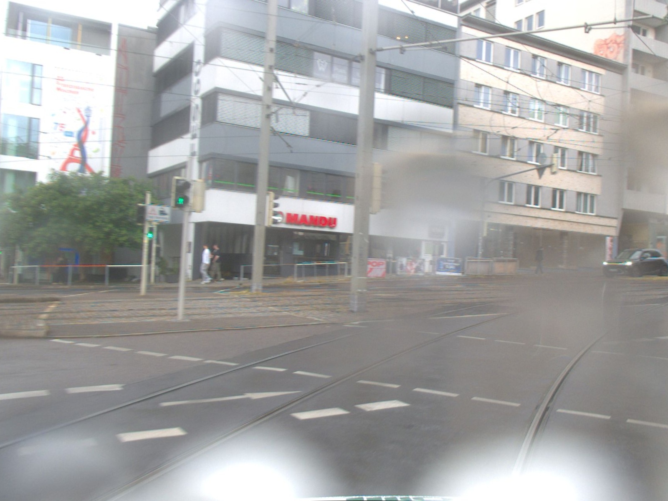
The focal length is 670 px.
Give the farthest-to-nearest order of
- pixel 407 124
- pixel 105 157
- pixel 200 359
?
pixel 105 157
pixel 407 124
pixel 200 359

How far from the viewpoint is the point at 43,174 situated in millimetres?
41586

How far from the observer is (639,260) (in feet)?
120

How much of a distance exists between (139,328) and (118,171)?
113 ft

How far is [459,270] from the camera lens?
3714cm

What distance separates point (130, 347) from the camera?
34.0 feet

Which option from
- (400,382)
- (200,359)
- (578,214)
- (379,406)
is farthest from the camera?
(578,214)

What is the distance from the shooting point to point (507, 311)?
15764 mm

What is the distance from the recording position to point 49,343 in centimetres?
1061

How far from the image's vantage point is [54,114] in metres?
41.8

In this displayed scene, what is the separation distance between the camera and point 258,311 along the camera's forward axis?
16.1 metres

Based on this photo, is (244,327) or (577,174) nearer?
(244,327)

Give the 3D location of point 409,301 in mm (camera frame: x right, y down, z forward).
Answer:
(2099, 1348, 18729)

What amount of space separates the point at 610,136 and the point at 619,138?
1.03 m

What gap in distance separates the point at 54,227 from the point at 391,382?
1209 inches

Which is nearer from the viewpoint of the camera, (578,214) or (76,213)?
(76,213)

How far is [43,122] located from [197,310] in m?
30.3

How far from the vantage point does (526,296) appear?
67.5ft

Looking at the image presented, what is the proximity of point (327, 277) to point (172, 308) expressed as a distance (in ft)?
56.3

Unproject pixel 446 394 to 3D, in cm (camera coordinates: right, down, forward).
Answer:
(120, 147, 718)

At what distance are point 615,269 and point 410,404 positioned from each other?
109 feet

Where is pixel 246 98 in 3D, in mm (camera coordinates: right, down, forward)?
(-4375, -7279, 34066)

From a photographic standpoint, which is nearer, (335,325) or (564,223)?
(335,325)
